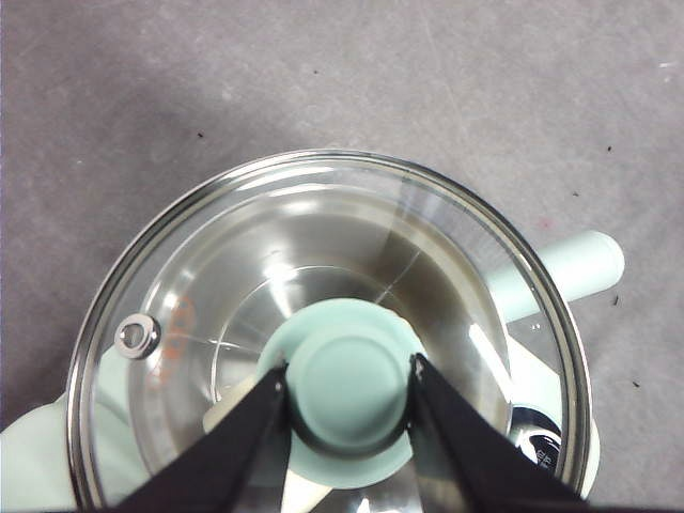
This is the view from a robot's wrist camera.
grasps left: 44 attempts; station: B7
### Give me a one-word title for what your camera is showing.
Cookware

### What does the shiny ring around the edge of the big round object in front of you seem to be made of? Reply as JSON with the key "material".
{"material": "metal"}

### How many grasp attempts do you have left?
I have 44 grasp attempts left.

### Tell me how far it is between the surface at (578, 296) and the surface at (50, 203). A rough figure will do. Say it as you would aloud.
thirty-five centimetres

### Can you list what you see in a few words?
Glass lid, mint-green knob, steel pot, handle, grey surface

### Measure the straight-line distance from the lid at (322, 246) to the surface at (112, 358). A rough figure will do. Say it as you would aloud.
eight centimetres

